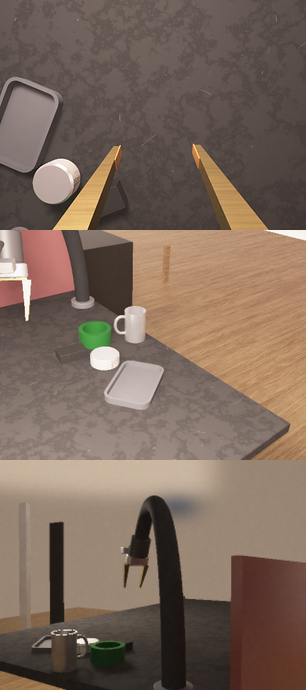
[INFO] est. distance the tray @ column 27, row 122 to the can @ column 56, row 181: 14.7 cm
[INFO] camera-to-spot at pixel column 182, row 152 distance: 32.9 cm
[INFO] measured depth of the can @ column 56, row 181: 30.5 cm
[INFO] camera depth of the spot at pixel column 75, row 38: 33.3 cm
